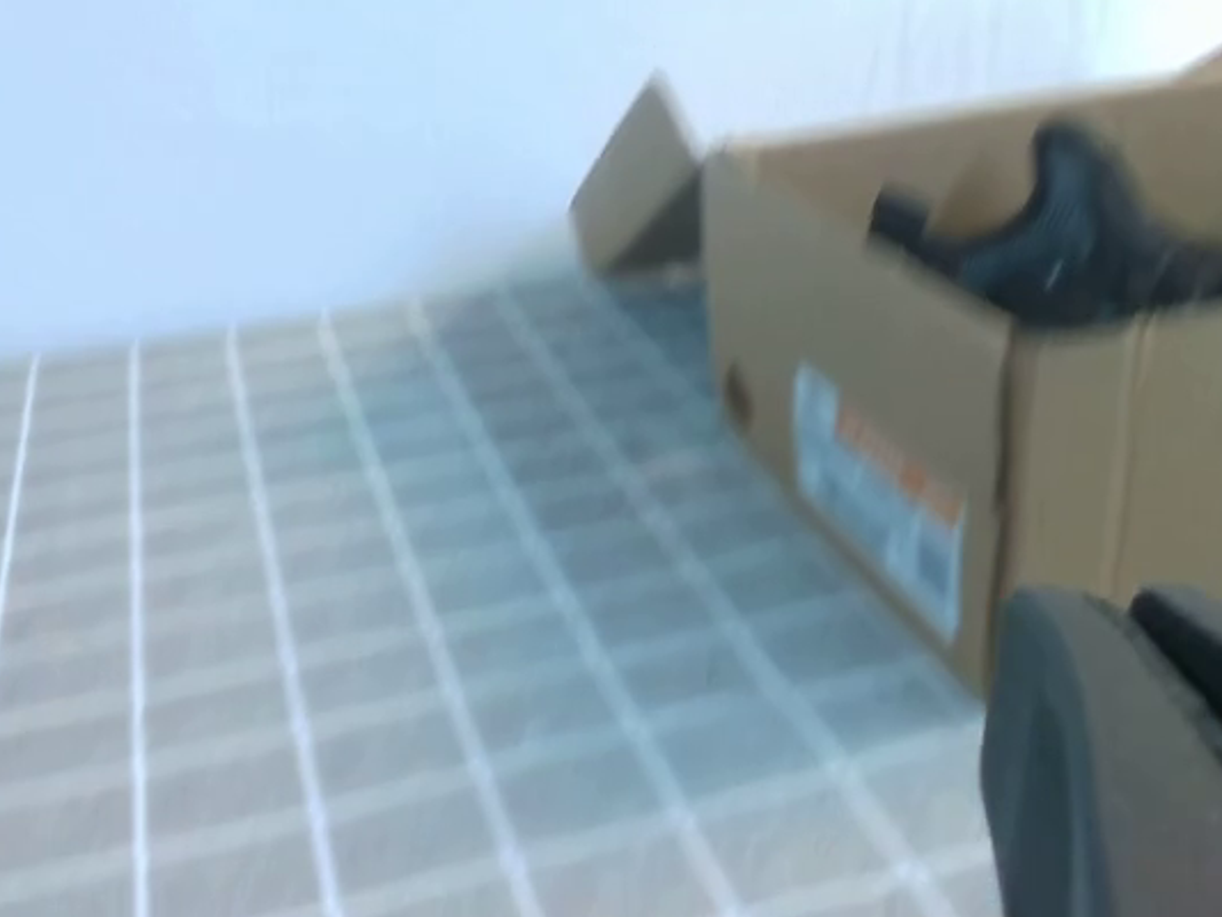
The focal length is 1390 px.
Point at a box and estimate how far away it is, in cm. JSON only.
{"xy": [982, 457], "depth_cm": 38.1}
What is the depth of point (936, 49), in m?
0.753
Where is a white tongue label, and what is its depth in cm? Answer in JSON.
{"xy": [870, 491], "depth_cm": 45.4}
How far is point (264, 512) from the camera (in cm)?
55.4
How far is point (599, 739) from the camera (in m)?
0.415
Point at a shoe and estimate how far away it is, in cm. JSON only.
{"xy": [1083, 257], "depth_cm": 53.3}
